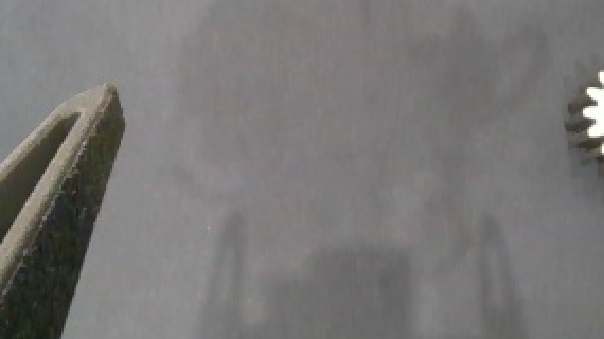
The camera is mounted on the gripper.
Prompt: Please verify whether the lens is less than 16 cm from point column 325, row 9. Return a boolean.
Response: false

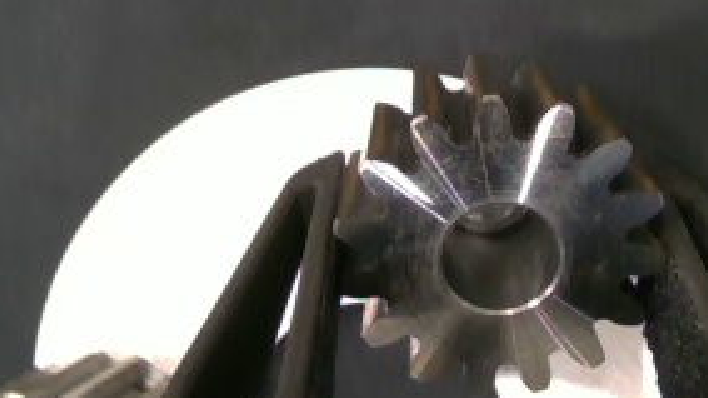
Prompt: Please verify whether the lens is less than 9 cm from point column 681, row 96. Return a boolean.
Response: false

